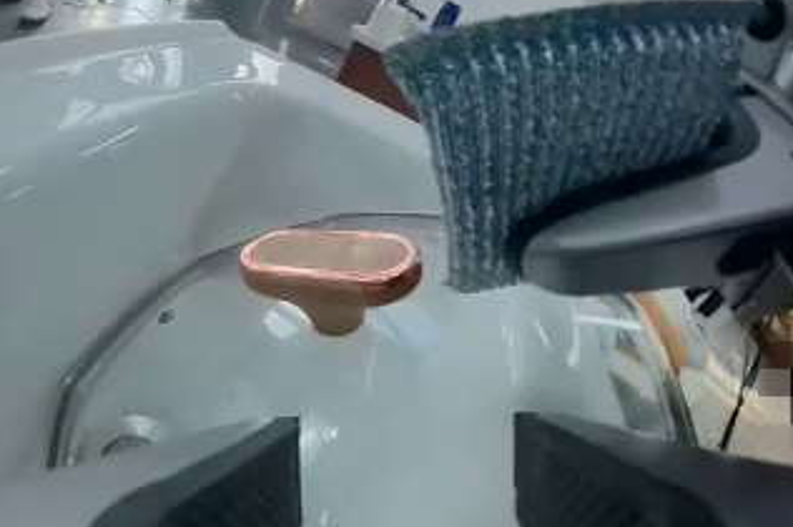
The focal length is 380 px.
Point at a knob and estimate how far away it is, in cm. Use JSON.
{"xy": [332, 267], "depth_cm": 13.3}
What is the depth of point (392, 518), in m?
0.177
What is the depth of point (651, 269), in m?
0.107
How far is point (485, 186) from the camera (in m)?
0.108
